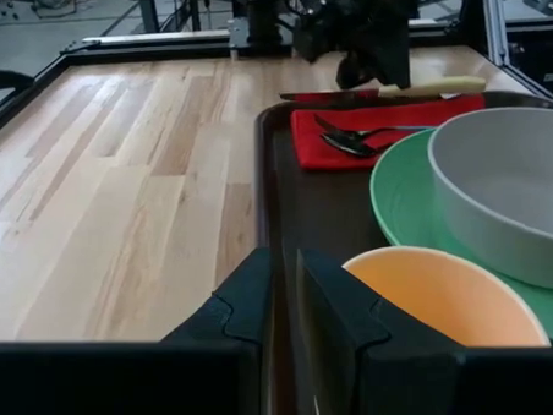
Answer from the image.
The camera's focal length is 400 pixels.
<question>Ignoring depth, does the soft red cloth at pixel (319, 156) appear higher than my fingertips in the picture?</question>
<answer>yes</answer>
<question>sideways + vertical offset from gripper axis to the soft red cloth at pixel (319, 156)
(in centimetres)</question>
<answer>right: 5.9 cm; down: 4.6 cm</answer>
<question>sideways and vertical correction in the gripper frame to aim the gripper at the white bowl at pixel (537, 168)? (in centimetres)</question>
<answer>right: 23.2 cm; down: 3.5 cm</answer>
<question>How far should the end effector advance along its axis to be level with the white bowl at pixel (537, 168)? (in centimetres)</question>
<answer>22.8 cm</answer>
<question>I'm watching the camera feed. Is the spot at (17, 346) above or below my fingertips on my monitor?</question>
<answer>below</answer>
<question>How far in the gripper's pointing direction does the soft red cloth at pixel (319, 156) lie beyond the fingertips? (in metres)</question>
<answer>0.313 m</answer>
